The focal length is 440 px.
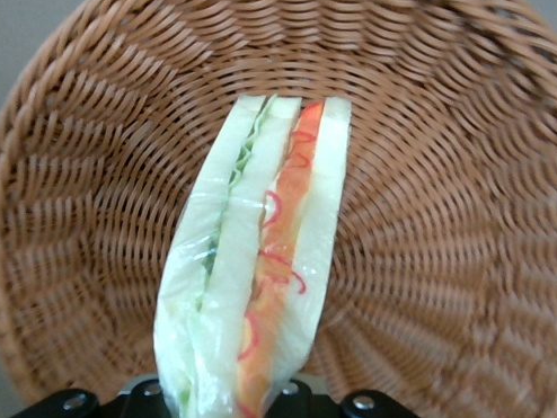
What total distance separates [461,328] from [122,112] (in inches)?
8.38

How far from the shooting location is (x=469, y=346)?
239 mm

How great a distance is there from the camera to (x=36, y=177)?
0.203m

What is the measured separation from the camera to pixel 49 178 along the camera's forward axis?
208 millimetres

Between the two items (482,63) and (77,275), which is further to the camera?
(77,275)

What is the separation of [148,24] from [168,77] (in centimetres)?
3.4

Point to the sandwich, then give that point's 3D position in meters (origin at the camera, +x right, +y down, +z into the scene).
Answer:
(254, 287), at (-0.007, 0.023, 0.129)

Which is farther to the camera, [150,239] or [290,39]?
[150,239]

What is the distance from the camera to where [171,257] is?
13.3 cm

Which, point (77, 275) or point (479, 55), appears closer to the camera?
point (479, 55)

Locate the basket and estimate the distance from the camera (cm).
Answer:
[468, 163], 22.5 cm

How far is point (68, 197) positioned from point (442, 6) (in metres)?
0.195

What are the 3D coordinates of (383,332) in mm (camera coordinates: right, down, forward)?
(58, 69, 242)

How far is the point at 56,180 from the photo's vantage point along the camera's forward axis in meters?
0.213

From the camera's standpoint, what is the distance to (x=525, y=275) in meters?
0.219

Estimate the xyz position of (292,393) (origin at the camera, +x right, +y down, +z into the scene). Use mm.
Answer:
(4, 49, 114)

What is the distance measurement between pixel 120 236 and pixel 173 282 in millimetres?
122

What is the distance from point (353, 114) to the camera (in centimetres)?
22.1

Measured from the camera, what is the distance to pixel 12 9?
8.92 inches
